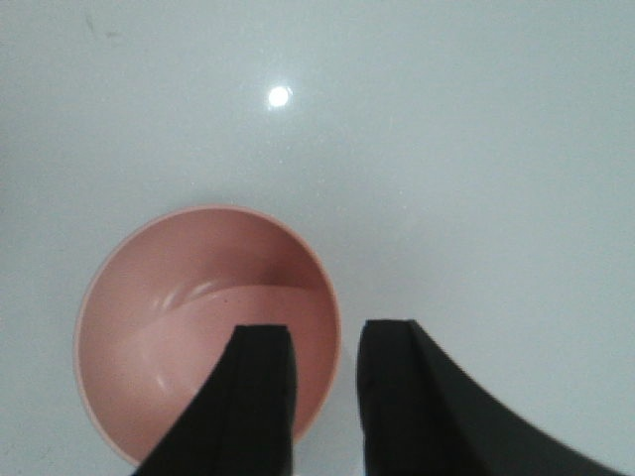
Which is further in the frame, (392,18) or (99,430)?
(392,18)

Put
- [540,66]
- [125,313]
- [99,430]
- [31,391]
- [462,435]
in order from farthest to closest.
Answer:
[540,66] → [31,391] → [125,313] → [99,430] → [462,435]

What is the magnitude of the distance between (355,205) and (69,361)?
0.201m

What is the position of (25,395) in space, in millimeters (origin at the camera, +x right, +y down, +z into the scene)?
(-175, 102, 298)

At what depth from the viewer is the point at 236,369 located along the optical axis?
3.74 inches

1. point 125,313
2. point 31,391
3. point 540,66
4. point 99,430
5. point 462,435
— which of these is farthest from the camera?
point 540,66

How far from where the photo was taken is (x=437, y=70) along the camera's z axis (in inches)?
13.14

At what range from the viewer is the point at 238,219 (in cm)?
26.3

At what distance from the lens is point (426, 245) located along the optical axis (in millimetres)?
304

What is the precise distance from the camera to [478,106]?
0.326 m

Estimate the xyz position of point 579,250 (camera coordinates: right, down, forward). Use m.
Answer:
(0.161, 0.014, 0.298)

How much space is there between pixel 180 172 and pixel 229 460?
277 millimetres

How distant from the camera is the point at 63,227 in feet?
1.062

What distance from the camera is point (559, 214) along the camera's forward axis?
0.305m

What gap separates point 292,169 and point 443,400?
0.253m

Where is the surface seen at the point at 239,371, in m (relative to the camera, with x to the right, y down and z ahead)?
(-0.014, 0.028, 0.094)

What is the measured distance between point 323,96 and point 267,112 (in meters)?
0.040

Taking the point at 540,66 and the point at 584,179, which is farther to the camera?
the point at 540,66

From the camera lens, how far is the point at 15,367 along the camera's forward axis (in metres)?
0.302

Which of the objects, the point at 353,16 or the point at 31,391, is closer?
the point at 31,391

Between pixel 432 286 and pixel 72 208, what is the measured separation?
0.782ft

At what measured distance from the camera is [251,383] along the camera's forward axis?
0.298 ft

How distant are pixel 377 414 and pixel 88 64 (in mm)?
351
